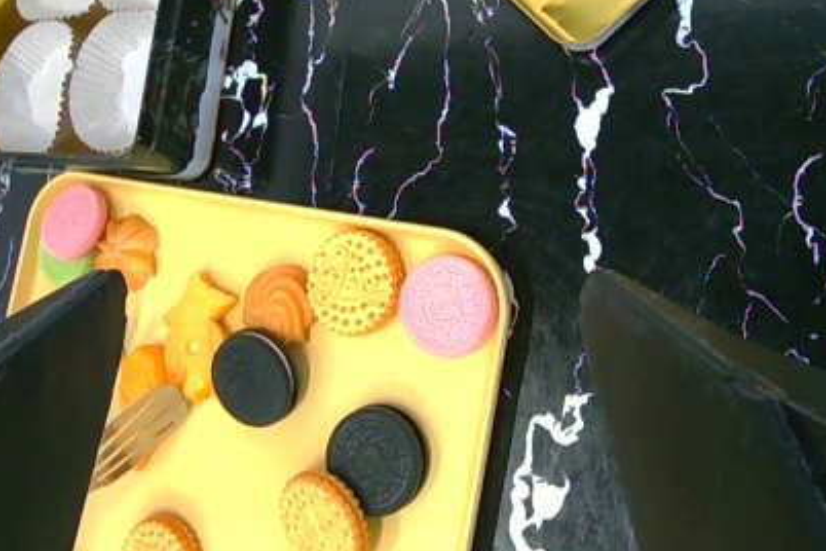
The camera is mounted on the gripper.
Question: Tell me the move, in the camera's own directions (left/right, up/down, forward/back), that brings the orange cookie at (x=325, y=529) to where the yellow tray at (x=220, y=471) is.
A. 0.054 m to the left / 0.005 m up / 0.054 m forward
B. 0.054 m to the right / 0.005 m up / 0.054 m forward
Answer: A. 0.054 m to the left / 0.005 m up / 0.054 m forward

Question: Does the dark cookie at (x=377, y=447) measure less than 0.1 m in width?
A. Yes
B. No
Answer: A. Yes

Question: To bring the yellow tray at (x=220, y=471) to the dark cookie at (x=377, y=447), is the motion to the right or to the left in the image?
A. right
B. left
Answer: A. right

